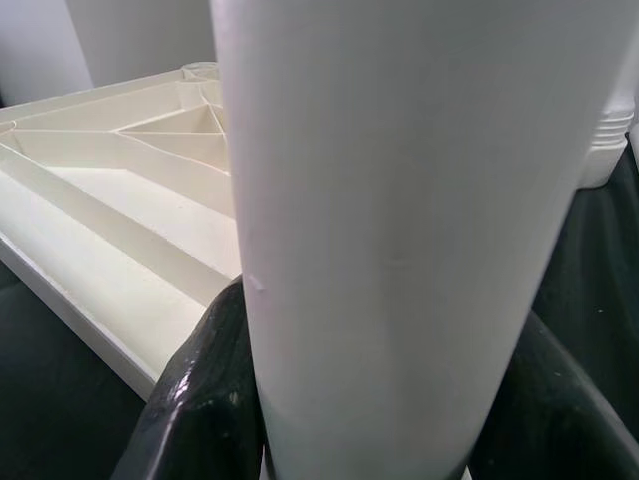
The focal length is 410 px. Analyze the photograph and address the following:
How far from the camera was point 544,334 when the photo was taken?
0.202ft

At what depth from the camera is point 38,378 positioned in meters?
0.171

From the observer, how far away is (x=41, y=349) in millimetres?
182

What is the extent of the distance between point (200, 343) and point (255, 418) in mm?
14

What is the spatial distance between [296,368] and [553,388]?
0.036 metres

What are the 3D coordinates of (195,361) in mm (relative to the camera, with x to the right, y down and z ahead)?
(-18, 18, 59)

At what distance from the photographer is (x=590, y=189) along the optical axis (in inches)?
15.16

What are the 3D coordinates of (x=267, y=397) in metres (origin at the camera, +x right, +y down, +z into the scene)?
(-0.008, 0.024, 0.061)

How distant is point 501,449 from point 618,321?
22.1 cm

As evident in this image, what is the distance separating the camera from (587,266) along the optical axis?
276 millimetres

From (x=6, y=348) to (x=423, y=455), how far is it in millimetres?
199

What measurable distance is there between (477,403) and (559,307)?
0.214 metres

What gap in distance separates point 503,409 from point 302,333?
0.104 feet

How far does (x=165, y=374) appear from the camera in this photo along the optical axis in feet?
0.199

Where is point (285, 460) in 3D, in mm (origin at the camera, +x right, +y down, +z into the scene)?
(-5, 34, 63)

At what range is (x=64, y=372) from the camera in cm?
17.2

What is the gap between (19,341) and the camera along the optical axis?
185 mm

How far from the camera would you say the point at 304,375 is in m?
0.056
